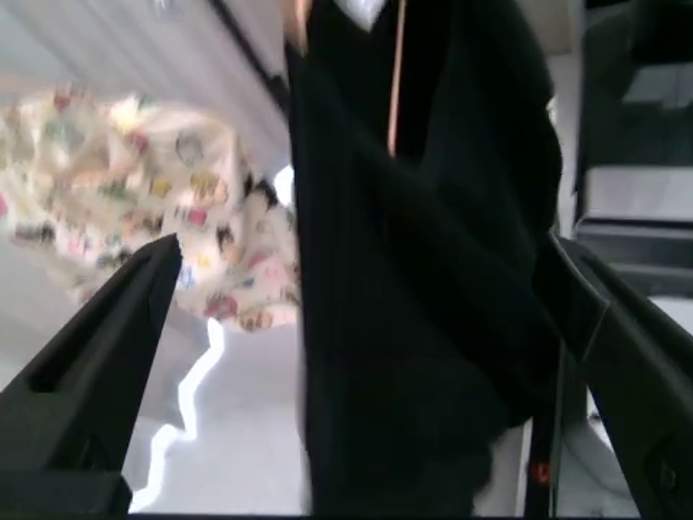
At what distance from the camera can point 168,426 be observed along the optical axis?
1406mm

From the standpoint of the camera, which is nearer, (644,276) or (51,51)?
(644,276)

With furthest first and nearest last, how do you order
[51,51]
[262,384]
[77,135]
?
[262,384], [51,51], [77,135]

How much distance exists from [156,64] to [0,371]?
0.948 metres

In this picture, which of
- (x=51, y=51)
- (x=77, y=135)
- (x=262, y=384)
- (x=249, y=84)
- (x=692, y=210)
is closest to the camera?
(x=692, y=210)

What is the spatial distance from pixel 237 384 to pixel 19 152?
106.3 cm

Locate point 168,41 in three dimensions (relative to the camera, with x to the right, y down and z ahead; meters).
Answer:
(-0.544, -0.668, 1.402)

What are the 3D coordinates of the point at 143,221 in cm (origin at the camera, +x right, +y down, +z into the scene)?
(-23.7, -4.5, 53.7)

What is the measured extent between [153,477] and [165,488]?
5.8 cm

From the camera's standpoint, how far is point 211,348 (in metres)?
1.510

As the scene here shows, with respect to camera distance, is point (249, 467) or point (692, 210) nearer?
point (692, 210)

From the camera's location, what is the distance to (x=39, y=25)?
3.531 feet

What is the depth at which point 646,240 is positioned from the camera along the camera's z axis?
1.299 feet

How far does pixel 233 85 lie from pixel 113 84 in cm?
50.0

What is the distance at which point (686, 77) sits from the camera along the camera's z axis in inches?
17.41

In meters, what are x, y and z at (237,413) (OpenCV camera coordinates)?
(-0.319, 0.449, 1.356)

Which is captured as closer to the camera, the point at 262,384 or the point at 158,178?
the point at 158,178

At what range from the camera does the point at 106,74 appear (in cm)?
124.2

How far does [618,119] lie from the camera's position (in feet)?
1.467

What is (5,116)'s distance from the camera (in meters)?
0.448

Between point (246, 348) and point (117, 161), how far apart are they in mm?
1061

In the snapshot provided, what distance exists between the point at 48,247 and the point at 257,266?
25.1 cm

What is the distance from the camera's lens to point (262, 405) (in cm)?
134.3
